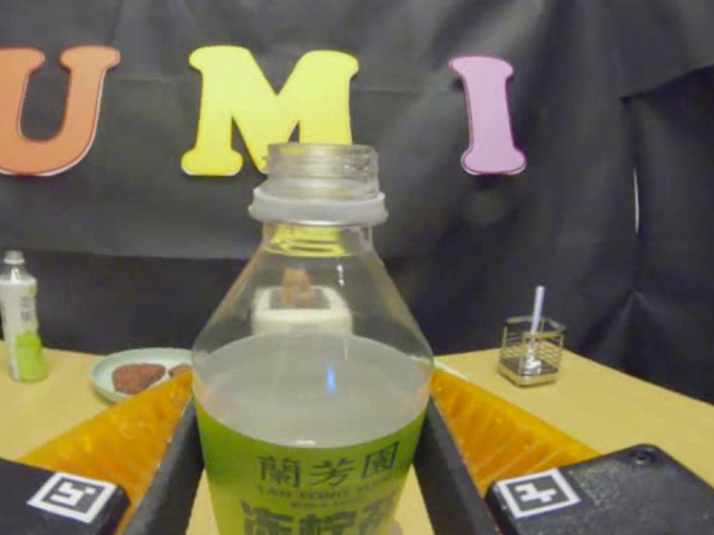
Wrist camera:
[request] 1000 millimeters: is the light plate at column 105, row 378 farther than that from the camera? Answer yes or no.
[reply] No
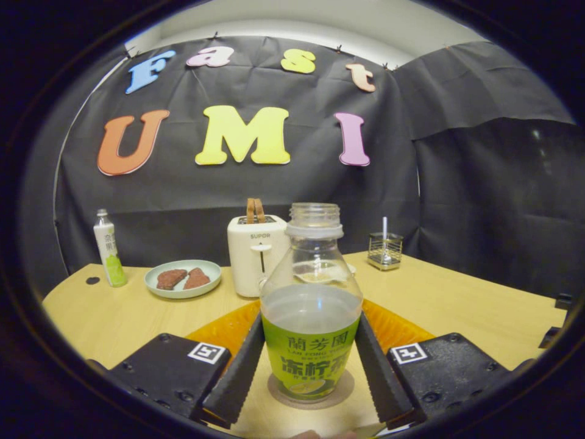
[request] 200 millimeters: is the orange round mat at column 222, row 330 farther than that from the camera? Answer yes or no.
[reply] No
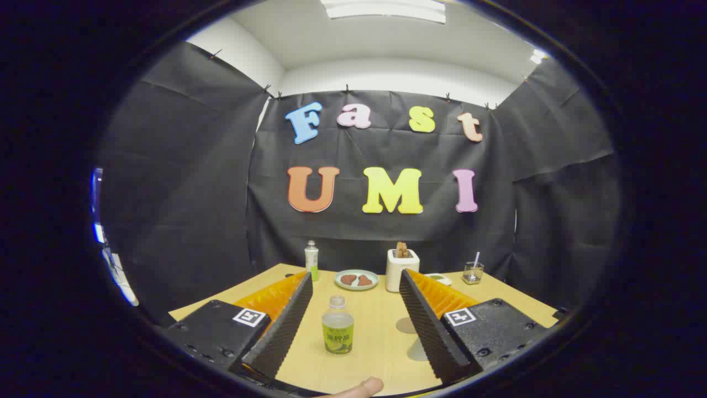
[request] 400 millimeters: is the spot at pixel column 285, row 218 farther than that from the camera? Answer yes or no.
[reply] Yes
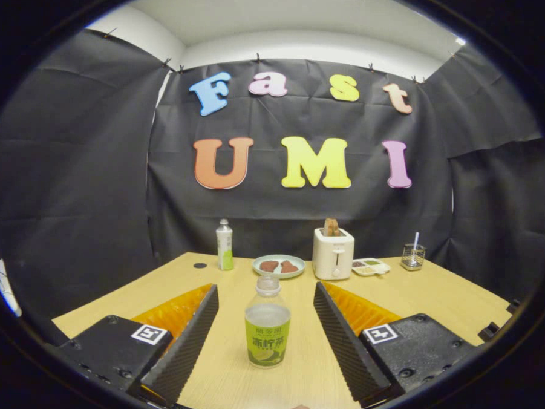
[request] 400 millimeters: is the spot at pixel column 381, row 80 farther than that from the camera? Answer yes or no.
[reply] Yes
